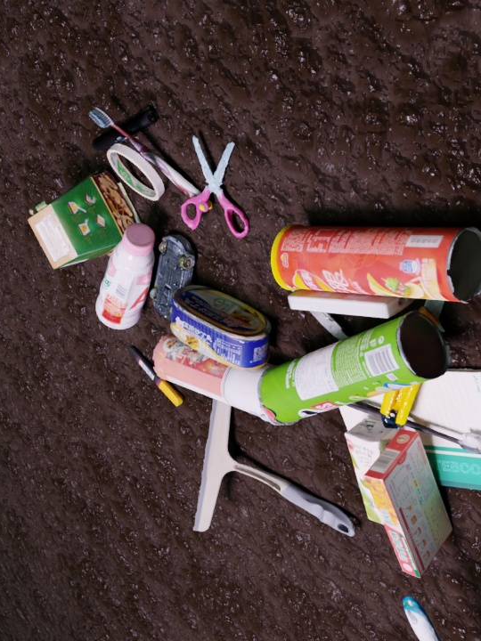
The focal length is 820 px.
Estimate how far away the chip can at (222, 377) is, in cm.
107.2
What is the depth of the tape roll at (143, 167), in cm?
102.9
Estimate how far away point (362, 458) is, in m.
0.914
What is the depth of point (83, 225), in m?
1.069
